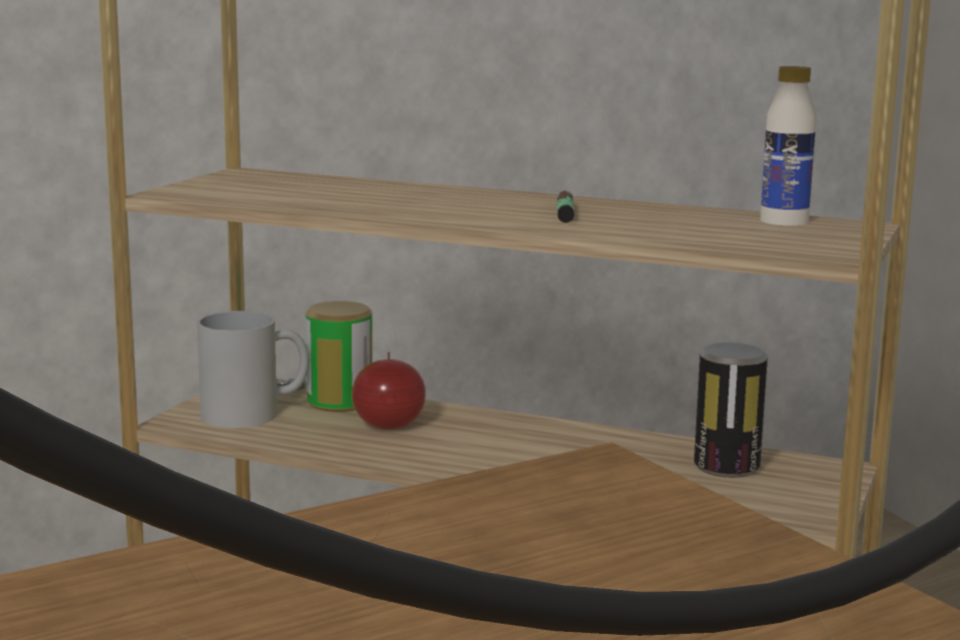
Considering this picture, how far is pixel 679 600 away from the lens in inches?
13.54

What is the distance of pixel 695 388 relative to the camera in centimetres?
319.2

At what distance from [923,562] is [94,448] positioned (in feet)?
0.797

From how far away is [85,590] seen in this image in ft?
2.541

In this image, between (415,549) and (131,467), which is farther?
(415,549)

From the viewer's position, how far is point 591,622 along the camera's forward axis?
0.325 metres

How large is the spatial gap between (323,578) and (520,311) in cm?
269.7

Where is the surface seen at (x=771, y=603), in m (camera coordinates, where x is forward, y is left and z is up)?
(0.362, -0.073, -0.071)

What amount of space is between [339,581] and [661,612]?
91mm

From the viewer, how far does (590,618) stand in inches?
12.76

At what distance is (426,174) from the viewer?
2819 millimetres

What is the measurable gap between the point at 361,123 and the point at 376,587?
2500 mm

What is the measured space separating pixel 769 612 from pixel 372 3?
96.00 inches

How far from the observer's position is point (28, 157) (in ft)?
8.270

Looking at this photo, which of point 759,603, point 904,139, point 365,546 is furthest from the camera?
point 904,139

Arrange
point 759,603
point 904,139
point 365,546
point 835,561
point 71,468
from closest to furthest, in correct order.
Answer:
point 71,468
point 365,546
point 759,603
point 835,561
point 904,139

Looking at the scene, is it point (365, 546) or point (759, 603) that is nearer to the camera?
point (365, 546)

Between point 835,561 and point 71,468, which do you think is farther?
point 835,561

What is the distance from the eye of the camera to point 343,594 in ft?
2.540

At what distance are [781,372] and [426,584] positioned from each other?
3.060 metres

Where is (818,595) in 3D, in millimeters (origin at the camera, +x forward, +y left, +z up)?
(372, -87, -71)

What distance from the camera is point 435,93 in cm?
278.5

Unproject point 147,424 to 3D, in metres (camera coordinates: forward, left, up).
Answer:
(1.559, 0.357, -0.112)
